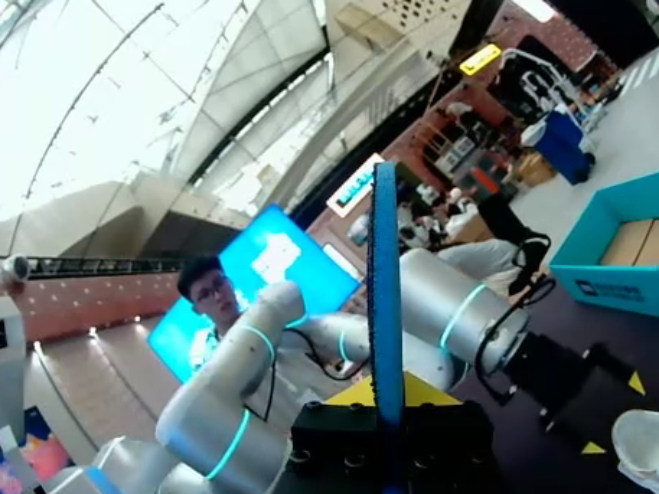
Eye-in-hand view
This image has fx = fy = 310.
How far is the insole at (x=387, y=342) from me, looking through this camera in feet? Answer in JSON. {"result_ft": 0.3}
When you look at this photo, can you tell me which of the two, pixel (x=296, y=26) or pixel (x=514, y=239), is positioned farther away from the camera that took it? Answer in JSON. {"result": "pixel (x=296, y=26)"}
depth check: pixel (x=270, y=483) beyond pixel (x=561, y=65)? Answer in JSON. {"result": false}
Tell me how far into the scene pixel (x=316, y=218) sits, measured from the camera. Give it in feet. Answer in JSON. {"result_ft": 23.7}
